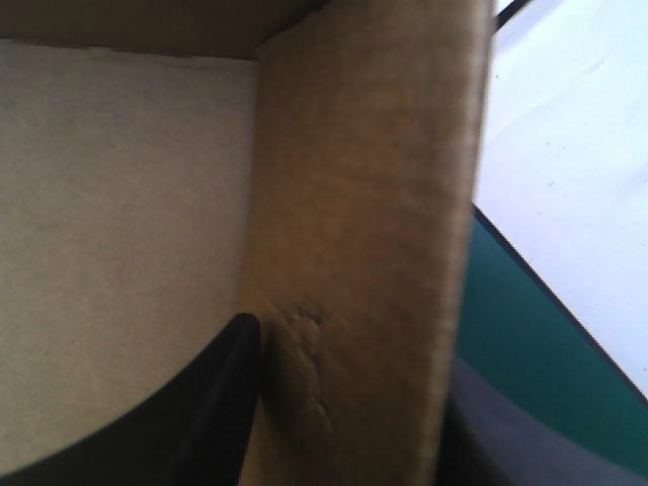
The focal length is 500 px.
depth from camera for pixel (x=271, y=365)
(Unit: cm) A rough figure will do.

13 centimeters

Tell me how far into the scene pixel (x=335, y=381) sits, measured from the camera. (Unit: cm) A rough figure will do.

10 centimeters

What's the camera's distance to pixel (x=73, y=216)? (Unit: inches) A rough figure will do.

7 inches

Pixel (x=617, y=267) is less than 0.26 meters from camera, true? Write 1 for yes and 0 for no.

1

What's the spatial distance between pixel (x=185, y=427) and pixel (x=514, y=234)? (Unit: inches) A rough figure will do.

6 inches

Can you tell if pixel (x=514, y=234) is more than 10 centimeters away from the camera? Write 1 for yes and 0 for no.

1

